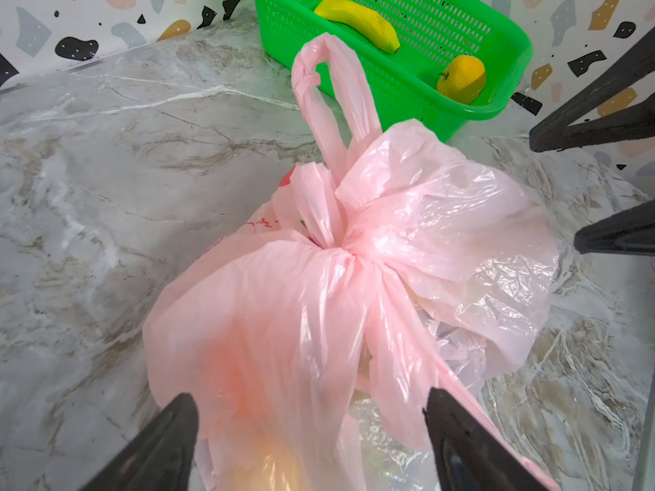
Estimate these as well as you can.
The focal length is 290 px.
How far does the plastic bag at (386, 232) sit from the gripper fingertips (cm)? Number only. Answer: 8.0
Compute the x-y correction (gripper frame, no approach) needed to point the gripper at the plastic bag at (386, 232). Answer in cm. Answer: right by 3.6, up by 2.7
